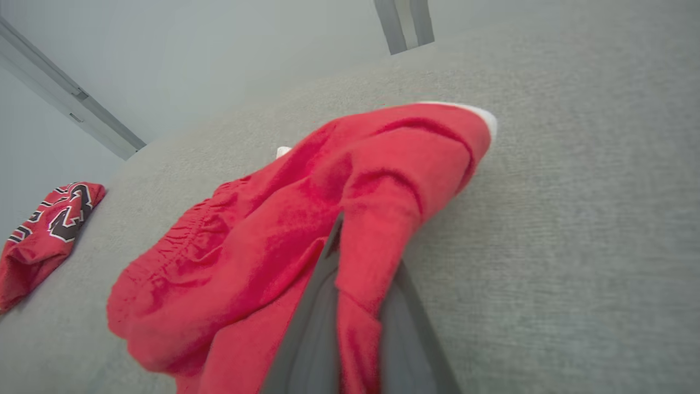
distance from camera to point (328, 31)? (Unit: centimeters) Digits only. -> 58.5
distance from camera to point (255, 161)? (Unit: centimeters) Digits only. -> 25.4
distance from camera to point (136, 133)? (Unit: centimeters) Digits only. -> 94.4
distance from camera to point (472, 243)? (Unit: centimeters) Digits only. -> 12.6
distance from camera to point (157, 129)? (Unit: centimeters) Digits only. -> 91.1
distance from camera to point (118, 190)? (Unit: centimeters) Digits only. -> 39.2
